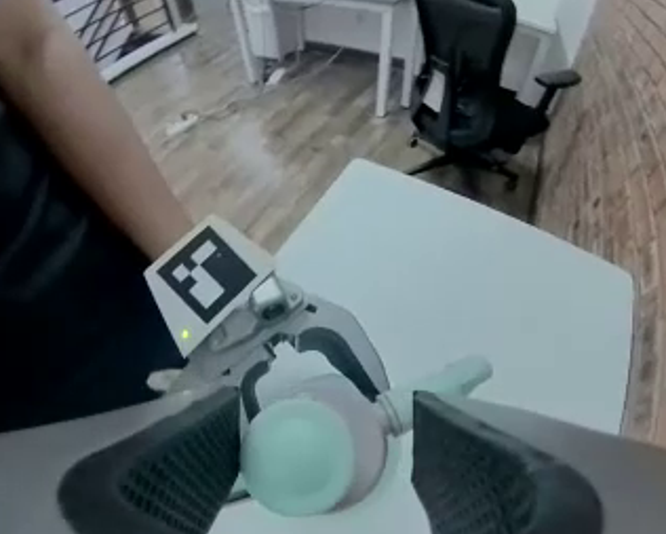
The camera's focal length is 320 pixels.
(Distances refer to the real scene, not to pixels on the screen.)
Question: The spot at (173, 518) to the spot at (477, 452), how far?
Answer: About 8.9 cm

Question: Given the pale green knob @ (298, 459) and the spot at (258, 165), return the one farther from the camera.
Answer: The spot at (258, 165)

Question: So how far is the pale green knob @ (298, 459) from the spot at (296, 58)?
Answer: About 312.0 cm

